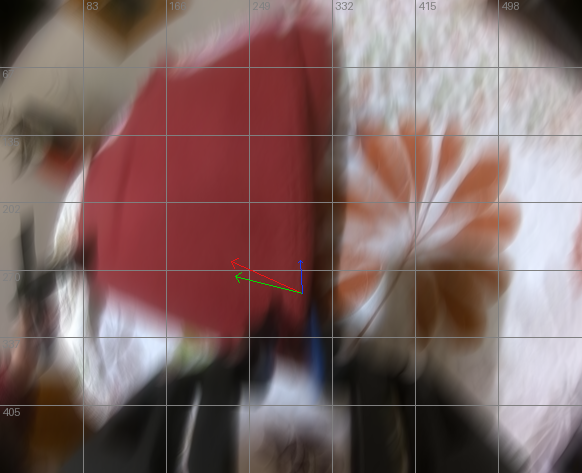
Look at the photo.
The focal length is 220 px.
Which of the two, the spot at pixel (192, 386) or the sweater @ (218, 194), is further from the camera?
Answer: the sweater @ (218, 194)
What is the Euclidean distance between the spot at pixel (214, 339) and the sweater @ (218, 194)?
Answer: about 0.101 m
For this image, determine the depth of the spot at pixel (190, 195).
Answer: about 0.161 m
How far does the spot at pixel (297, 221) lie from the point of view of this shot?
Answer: about 0.121 m
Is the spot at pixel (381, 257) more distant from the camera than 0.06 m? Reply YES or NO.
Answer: YES
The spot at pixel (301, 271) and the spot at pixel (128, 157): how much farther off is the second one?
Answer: about 0.099 m
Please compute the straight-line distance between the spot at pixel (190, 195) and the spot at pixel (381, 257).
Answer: about 0.145 m
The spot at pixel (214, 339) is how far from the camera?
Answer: about 0.139 m
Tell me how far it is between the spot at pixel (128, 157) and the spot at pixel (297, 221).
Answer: about 0.263 m
